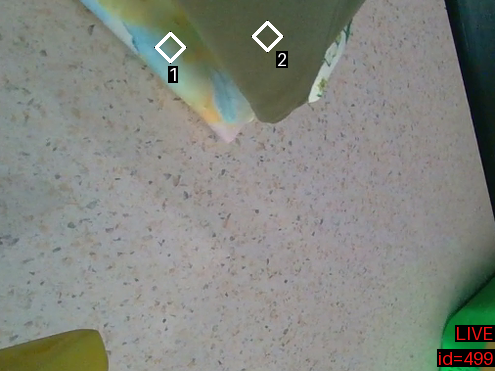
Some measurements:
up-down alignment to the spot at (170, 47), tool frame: Up: 2.5 inches
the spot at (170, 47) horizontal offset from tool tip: Left: 2.0 inches
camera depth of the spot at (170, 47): 6.1 inches
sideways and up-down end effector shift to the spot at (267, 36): Left: 0.4 inches, then up: 2.7 inches
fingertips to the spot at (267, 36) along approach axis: 2.9 inches
